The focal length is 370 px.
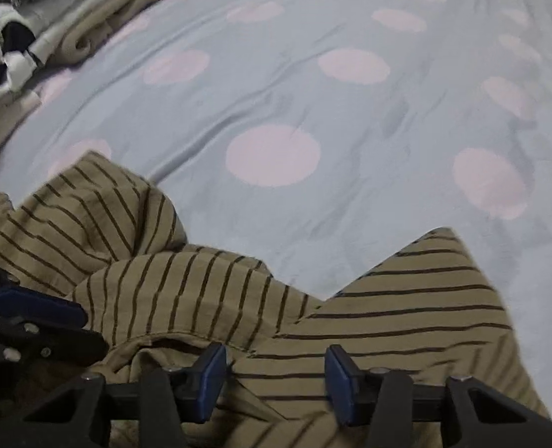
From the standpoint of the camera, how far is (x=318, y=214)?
0.818ft

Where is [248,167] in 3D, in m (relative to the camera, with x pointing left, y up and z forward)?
(0.021, 0.042, 0.276)

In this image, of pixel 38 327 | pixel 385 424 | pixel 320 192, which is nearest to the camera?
pixel 385 424

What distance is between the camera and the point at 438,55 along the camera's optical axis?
351 millimetres

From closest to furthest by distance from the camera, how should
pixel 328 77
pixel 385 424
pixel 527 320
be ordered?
pixel 385 424 → pixel 527 320 → pixel 328 77

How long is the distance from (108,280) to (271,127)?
0.18 metres

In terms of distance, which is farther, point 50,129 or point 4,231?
point 50,129

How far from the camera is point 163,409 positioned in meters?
0.07

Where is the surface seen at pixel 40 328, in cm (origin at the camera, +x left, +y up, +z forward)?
(11.0, -4.6, 14.3)

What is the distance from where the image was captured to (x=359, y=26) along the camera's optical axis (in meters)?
0.39

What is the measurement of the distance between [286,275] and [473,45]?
367mm

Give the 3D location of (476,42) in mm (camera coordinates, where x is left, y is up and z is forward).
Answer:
(-244, 231, 371)

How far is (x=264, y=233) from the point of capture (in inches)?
9.62

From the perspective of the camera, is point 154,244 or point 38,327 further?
point 154,244

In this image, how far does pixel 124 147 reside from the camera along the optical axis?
30.4cm

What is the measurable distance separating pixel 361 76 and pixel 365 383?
0.30m

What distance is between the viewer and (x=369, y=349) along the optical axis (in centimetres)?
16.9

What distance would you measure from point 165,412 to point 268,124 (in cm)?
26.2

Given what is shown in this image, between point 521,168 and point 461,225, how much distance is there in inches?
3.79

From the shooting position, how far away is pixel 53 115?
1.143ft

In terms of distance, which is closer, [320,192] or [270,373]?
[270,373]

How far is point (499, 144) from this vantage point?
0.28m

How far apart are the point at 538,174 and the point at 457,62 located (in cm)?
16.0
